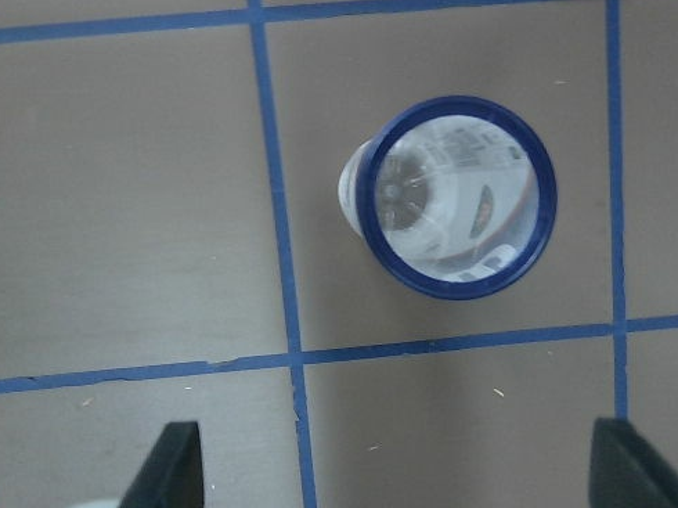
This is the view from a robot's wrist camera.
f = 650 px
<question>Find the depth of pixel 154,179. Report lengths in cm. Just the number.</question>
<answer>44.6</answer>
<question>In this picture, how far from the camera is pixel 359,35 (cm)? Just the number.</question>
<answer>43.9</answer>
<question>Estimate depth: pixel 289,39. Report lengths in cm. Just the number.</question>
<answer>43.8</answer>
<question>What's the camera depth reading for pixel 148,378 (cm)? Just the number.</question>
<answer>46.4</answer>
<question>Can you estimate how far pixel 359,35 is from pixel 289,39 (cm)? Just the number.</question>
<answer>4.6</answer>
